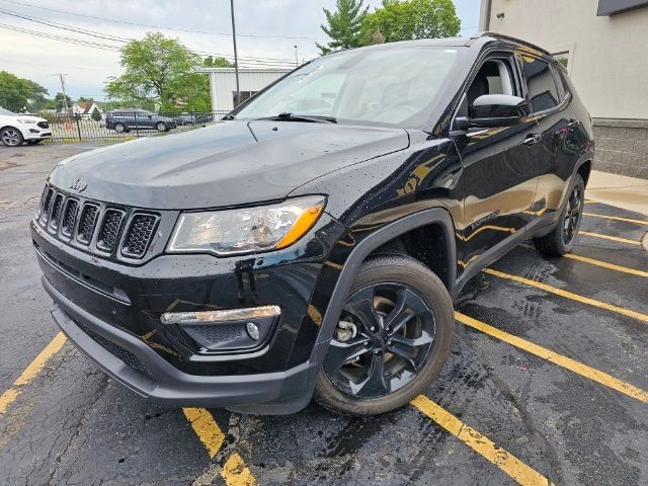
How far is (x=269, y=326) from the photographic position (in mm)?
1682

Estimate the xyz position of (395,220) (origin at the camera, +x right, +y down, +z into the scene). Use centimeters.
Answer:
(32, -10, 202)

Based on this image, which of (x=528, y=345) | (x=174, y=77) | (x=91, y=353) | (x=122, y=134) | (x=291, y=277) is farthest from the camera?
(x=174, y=77)

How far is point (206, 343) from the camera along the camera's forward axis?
1.70 m

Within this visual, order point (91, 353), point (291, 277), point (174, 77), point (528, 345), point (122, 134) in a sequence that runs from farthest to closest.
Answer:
point (174, 77), point (122, 134), point (528, 345), point (91, 353), point (291, 277)

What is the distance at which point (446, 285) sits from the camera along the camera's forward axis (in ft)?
8.10

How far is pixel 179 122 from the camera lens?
31.5 m

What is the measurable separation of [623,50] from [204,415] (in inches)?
412

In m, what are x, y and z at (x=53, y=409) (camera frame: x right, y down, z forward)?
(-1.45, 0.89, 2.44)

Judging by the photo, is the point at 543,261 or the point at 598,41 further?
the point at 598,41

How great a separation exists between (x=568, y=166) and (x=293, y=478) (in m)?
3.43

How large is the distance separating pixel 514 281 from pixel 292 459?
9.20 ft

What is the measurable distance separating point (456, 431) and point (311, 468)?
0.73 meters

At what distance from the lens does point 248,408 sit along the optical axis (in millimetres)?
1884

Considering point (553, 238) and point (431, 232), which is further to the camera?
point (553, 238)

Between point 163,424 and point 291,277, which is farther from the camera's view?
point 163,424

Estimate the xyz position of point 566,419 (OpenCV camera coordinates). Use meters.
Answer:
(1.22, 0.89, 2.29)

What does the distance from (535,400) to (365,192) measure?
1527 millimetres

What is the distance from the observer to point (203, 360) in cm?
169

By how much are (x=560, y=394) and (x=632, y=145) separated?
28.0 ft

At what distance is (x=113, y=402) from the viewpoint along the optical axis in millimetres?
2463

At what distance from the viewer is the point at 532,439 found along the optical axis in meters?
2.16

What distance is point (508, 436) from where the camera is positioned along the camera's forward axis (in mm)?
2178
